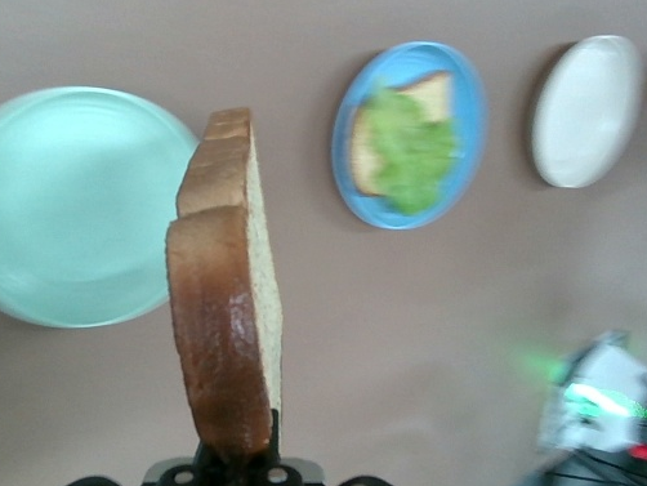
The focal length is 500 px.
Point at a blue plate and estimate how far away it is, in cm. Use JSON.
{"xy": [402, 65], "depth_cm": 49.8}
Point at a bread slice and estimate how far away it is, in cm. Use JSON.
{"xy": [224, 301], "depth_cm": 11.4}
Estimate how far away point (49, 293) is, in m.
0.42
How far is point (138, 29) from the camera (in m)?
0.40
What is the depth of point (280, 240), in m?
0.52
